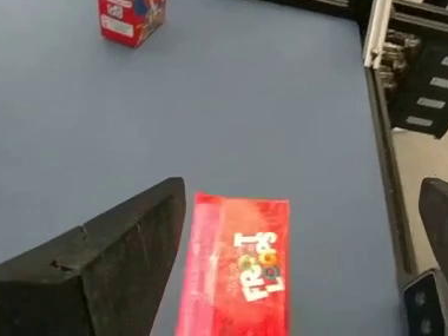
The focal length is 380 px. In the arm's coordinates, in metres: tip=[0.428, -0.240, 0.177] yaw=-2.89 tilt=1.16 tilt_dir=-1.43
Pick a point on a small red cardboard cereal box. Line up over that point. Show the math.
Small red cardboard cereal box: pixel (236, 294)
Going straight down, the gripper lands at: (261, 277)
Error right in the picture ≈ -0.009 m
Error up in the picture ≈ -0.007 m
Picture right, in the arm's axes = (cos(yaw), sin(yaw)) = (cos(-2.89), sin(-2.89)) = (-0.969, -0.249)
Picture up, in the arm's axes = (-sin(yaw), cos(yaw)) = (0.249, -0.969)
Move = error right · picture right + error up · picture up = -0.009 · (-0.969, -0.249) + (-0.007) · (0.249, -0.969) = (0.007, 0.009) m
Goal = tip + move = (0.428, -0.240) + (0.007, 0.009) = (0.435, -0.231) m
Distance to move = √(0.007² + 0.009²) = 0.011 m
Lined up before moving (within 0.02 m)? 0.011 < 0.02, so yes
